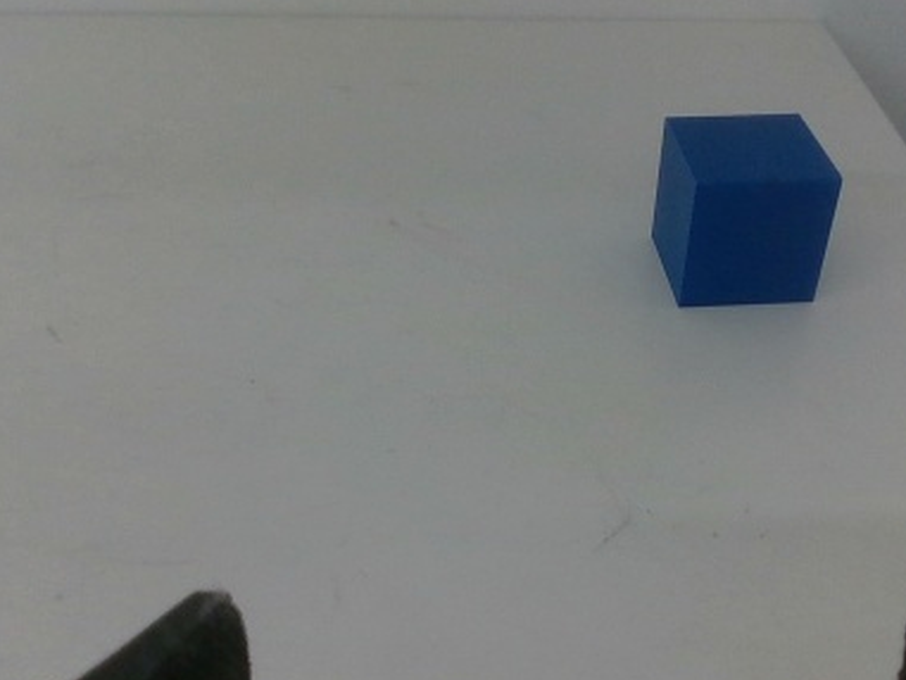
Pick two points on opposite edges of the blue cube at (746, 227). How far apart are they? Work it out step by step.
True span ~ 6.7 cm
Endpoints: (746, 115), (746, 303)
Span in the image = 303 - 115 = 188 px
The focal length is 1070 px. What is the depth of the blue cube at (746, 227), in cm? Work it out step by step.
Depth = focal length * true span / span in the image = 1070 * 6.7 / 188 = 38.1 cm
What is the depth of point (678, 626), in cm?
27.6
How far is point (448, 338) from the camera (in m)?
0.371
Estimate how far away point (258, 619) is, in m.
0.275
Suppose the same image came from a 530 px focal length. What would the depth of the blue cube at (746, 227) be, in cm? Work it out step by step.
Depth = focal length * true span / span in the image = 530 * 6.7 / 188 = 18.9 cm
